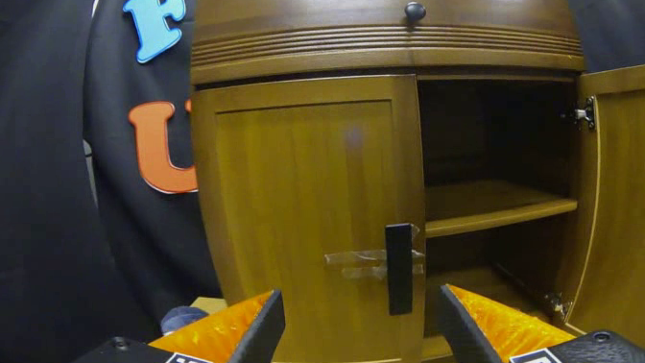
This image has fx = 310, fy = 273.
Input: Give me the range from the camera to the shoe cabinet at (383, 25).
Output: 30.2 cm
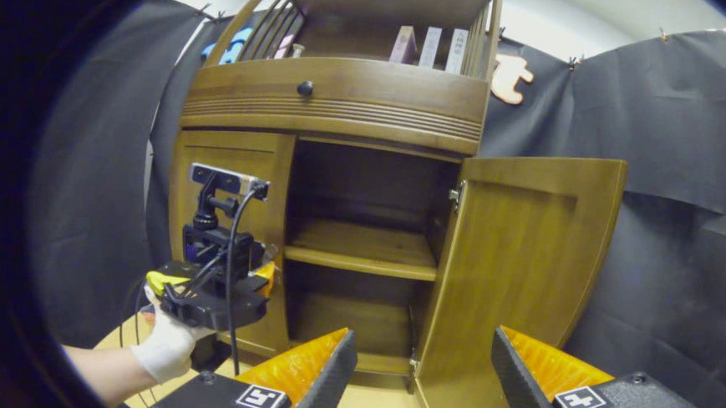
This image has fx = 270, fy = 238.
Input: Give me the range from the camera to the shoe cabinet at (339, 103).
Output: 40.0 cm
